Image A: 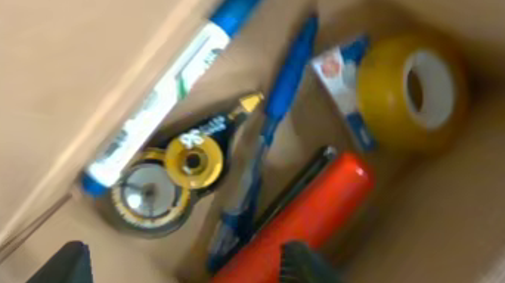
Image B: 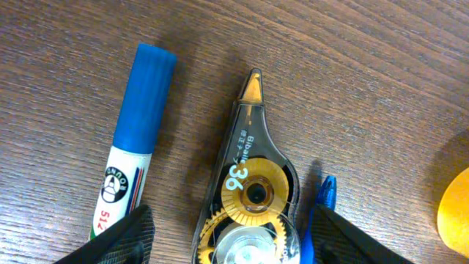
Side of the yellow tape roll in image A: right.
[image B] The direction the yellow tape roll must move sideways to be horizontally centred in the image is left.
